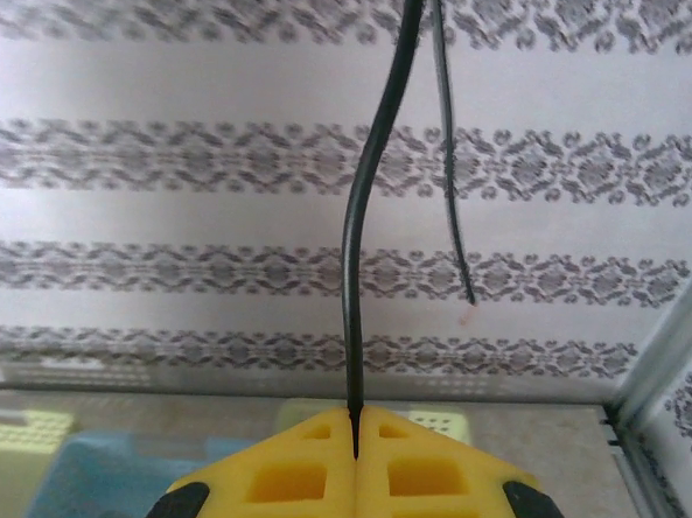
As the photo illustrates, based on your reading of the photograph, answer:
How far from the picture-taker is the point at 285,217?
0.454 metres

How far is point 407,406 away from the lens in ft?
1.719

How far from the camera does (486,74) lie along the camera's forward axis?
360mm

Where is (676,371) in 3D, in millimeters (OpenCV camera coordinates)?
(389, 133, 531)

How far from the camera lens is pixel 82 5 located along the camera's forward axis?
0.338 metres

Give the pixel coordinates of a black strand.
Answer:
(355, 209)

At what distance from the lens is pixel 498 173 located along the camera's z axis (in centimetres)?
41.5

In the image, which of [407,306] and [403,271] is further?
[407,306]

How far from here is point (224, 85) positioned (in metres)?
0.373

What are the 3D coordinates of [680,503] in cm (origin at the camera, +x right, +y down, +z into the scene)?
(39.1, 28.6, 52.7)

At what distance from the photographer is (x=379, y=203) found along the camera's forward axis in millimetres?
440

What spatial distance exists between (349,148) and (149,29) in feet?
0.592

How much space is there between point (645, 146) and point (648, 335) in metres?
0.263

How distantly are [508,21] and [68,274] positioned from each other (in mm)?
500

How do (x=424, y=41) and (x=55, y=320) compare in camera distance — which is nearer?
(x=424, y=41)

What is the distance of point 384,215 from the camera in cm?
44.9

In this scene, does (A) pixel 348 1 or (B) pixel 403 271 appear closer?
(A) pixel 348 1

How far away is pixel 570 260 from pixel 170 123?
0.410 meters
